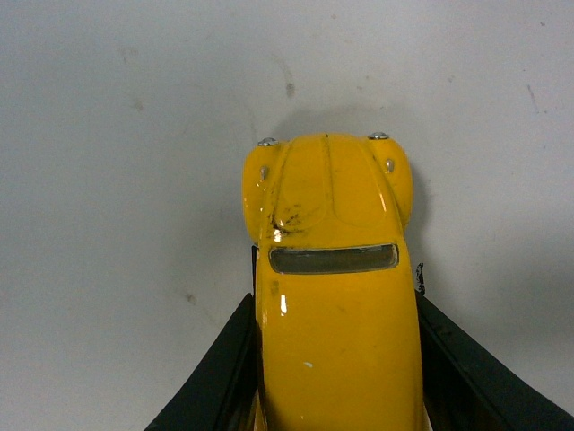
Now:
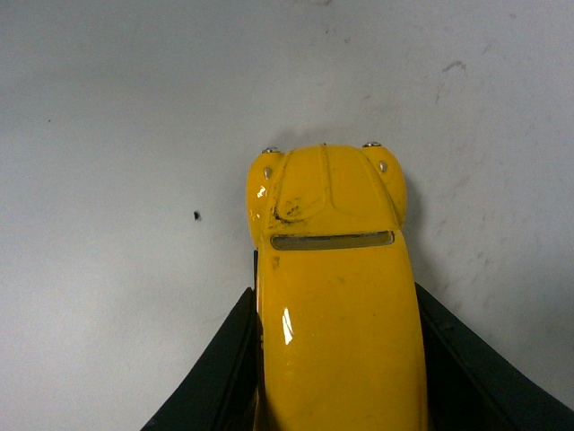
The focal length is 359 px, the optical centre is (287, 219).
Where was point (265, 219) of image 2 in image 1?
moved
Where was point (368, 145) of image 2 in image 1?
moved
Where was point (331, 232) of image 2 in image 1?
moved
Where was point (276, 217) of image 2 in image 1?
moved
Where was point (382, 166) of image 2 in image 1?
moved
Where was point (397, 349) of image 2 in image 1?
moved
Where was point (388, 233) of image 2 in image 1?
moved
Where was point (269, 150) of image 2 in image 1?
moved
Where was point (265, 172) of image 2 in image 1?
moved
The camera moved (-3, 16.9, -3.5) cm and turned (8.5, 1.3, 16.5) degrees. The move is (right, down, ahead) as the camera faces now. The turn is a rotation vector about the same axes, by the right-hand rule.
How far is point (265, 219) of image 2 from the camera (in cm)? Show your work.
Same point in image 1: it moved, so can't triangulate
Depth: about 9.3 cm
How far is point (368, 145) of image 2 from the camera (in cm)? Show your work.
Same point in image 1: it moved, so can't triangulate
Depth: about 10.9 cm
